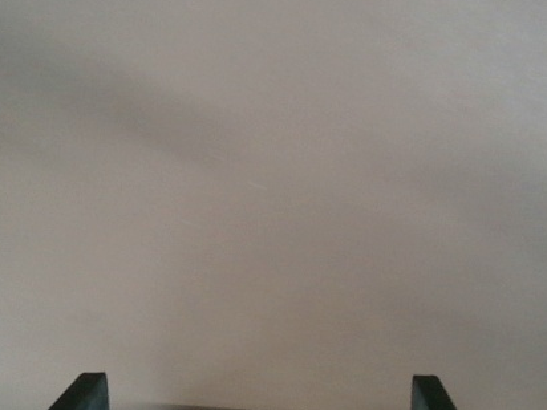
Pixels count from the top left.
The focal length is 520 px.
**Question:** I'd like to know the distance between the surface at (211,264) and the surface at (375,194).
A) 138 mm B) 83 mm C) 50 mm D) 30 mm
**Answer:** A) 138 mm

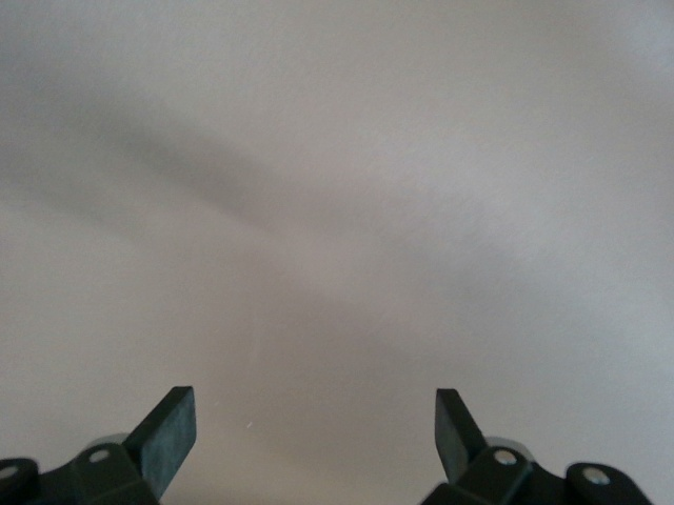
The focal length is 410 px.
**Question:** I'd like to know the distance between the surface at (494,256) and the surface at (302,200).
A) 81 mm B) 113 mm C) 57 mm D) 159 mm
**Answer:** D) 159 mm

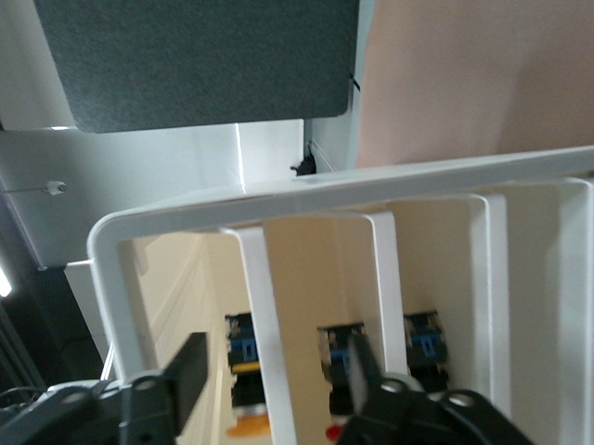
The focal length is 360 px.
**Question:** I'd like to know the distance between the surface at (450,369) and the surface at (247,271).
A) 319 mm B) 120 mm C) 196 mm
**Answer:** C) 196 mm

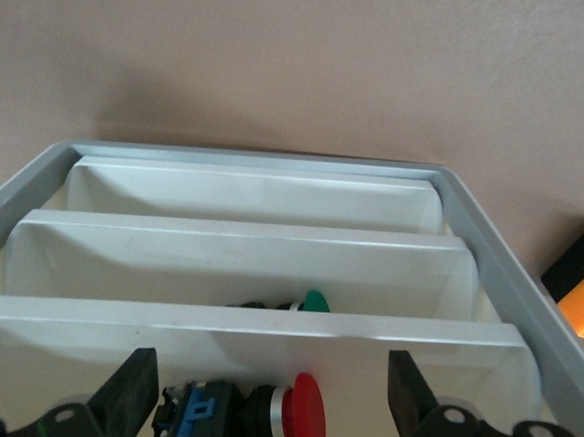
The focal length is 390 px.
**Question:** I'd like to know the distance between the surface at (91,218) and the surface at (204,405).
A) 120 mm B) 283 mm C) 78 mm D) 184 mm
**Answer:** A) 120 mm

